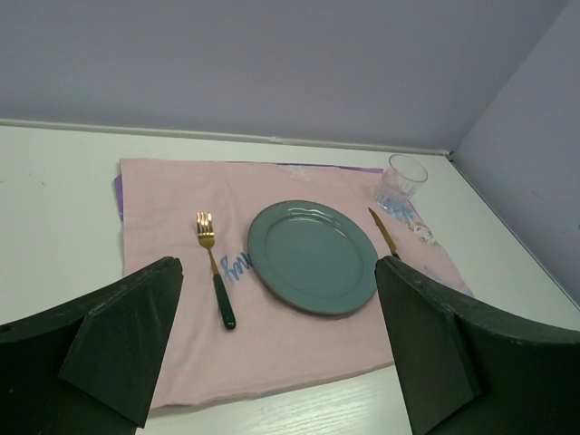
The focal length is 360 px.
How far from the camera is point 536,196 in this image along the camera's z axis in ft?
2.677

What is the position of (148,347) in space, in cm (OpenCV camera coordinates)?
(-4.8, 4.1, 11.7)

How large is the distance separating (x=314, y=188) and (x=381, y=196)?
0.469 ft

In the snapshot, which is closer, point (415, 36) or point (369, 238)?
point (369, 238)

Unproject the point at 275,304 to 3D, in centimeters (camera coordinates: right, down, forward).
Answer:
(-2.4, 11.4, 49.3)

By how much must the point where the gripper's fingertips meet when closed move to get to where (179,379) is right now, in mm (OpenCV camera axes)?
(-119, 157, 241)

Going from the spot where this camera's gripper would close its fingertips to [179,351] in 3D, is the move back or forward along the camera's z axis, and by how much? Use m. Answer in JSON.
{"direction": "forward", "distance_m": 0.260}

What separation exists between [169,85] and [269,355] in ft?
1.627

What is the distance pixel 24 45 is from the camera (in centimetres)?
52.4

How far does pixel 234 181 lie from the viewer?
0.638m

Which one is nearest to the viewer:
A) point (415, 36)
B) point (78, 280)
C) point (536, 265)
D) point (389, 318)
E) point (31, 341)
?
point (31, 341)

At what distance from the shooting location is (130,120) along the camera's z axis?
66.5cm

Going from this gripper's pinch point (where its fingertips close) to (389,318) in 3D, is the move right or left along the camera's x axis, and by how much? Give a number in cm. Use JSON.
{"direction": "right", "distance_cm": 4.3}

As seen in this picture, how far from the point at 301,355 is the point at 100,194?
380 millimetres

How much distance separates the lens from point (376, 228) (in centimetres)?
66.6

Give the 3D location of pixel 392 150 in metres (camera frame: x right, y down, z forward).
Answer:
(0.258, -0.185, 0.912)

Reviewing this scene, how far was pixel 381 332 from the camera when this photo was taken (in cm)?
51.5

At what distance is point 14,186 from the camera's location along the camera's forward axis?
0.497 m

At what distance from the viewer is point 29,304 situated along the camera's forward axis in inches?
15.66

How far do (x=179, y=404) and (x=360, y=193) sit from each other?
0.507 meters

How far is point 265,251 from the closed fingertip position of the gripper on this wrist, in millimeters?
390

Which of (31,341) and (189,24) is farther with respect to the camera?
(189,24)

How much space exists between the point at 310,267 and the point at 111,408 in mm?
463

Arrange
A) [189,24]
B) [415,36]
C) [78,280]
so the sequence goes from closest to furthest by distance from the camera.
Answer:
[78,280]
[189,24]
[415,36]

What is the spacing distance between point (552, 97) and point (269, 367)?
0.828 meters

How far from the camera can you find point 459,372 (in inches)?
3.06
